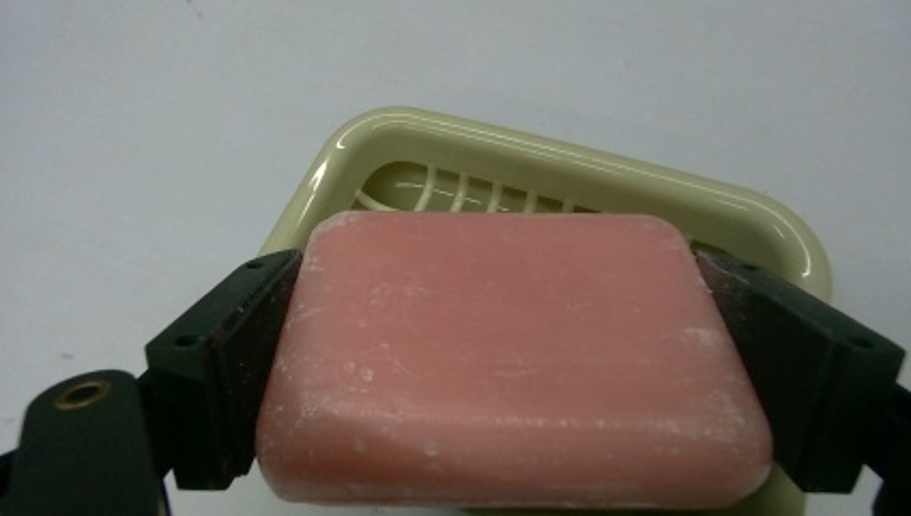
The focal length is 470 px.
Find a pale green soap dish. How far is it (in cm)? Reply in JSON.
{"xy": [415, 160], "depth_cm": 13.2}
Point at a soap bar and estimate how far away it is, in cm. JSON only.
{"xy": [508, 370], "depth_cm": 6.6}
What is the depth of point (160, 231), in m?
0.16
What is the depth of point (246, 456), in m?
0.07
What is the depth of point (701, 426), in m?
0.06
